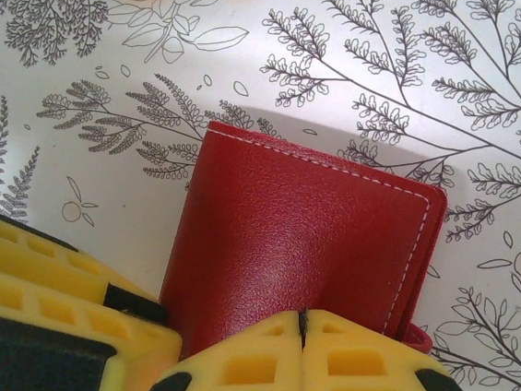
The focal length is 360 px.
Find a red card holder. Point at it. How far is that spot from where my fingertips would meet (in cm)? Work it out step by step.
Where the fingertips would meet: at (302, 329), depth: about 9.3 cm
Red card holder: at (290, 225), depth: about 10.5 cm
Ahead = object depth - fingertip depth = 10.5 - 9.3 = 1.2 cm
Right of the fingertips: about -0.3 cm
Down from the fingertips: about -2.6 cm
Distance = sqrt(ahead^2 + right^2 + down^2) = sqrt(1.2^2 + (-0.3)^2 + (-2.6)^2) = 2.9 cm
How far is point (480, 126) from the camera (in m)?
0.109
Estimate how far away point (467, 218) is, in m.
0.109
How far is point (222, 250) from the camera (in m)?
0.111
